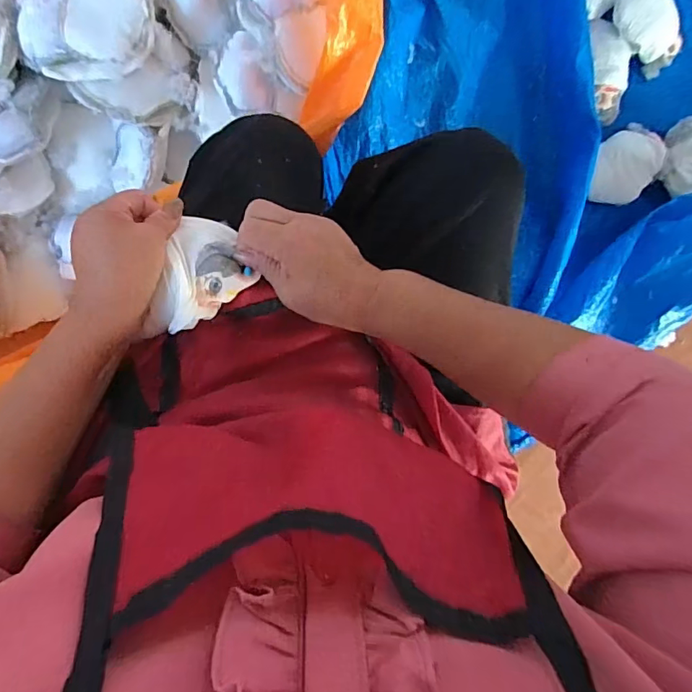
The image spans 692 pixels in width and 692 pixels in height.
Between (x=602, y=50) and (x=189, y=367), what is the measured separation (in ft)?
3.068

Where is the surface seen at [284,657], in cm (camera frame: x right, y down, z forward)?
(-2.4, 11.1, 18.5)

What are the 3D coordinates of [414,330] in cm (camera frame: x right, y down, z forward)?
(4.7, -1.4, 36.9)

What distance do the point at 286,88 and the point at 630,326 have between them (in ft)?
2.466

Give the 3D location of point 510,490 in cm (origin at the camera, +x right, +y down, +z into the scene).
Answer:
(14.6, 12.9, 48.2)

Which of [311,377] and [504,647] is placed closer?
[504,647]

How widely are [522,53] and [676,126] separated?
312mm

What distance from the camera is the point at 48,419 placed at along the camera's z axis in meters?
0.315

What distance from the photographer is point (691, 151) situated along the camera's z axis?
959 mm

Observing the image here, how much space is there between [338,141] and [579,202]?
418 millimetres

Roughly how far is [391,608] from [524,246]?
0.815 m

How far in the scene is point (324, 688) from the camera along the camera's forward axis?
6.87 inches

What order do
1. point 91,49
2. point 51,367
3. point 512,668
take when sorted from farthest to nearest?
1. point 91,49
2. point 51,367
3. point 512,668

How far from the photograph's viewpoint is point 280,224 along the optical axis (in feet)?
1.181

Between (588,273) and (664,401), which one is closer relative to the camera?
(664,401)

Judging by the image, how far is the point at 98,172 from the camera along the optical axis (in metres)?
0.702

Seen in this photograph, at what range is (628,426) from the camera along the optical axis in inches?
12.11

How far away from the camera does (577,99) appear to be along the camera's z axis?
2.826 feet

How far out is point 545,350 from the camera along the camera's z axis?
1.098 ft

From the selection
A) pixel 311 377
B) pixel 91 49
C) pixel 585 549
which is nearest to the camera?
pixel 585 549

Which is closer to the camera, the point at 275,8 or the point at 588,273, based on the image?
the point at 275,8

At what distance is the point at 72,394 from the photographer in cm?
32.6

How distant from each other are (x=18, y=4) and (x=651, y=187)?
104.9 cm
